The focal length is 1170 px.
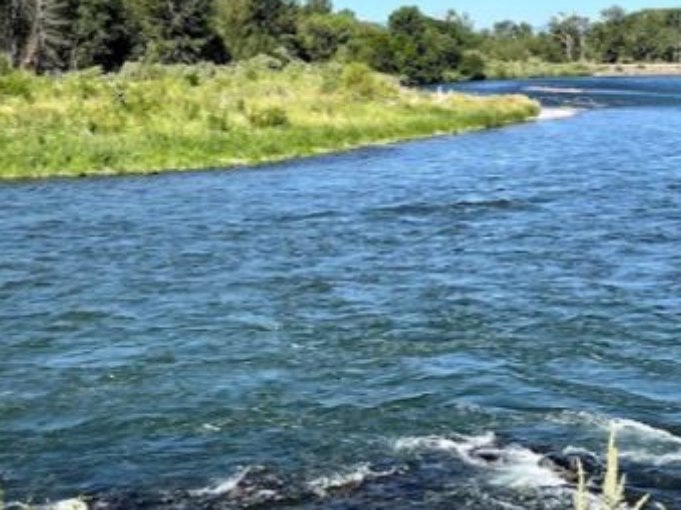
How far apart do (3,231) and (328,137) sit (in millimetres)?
28331

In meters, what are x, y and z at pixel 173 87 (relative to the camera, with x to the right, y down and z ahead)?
(-11.01, -11.03, 79.29)

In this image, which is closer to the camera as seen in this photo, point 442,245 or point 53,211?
point 442,245

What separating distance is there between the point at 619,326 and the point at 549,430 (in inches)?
302

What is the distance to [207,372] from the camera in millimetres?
22796

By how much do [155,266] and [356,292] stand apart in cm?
679

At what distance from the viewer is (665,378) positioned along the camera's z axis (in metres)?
21.9

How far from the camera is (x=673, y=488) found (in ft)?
53.9

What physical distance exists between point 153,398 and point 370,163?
38782 mm

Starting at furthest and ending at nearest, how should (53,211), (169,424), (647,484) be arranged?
(53,211), (169,424), (647,484)

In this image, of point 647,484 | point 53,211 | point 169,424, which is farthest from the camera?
point 53,211

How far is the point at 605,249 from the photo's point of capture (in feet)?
116

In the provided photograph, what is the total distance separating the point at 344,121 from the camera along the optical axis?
228 feet

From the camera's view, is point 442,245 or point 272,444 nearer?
point 272,444

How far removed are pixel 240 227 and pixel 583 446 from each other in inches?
907

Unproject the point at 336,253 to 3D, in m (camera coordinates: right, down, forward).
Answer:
(-0.11, -0.02, 34.95)

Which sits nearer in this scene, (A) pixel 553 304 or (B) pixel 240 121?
(A) pixel 553 304

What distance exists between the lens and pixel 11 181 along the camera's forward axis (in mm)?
52538

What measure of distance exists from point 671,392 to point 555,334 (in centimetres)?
465

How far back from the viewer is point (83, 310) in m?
28.1

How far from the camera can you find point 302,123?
67.3 m

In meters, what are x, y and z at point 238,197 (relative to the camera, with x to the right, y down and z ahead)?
(-4.04, -2.24, 46.99)

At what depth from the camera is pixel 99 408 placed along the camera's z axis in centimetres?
2062
